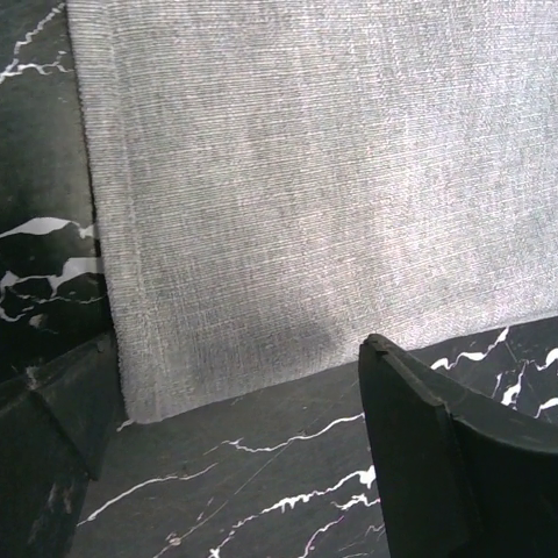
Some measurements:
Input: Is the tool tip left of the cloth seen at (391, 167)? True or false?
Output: True
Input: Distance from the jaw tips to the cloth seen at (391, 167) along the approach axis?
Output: Approximately 6.0 cm
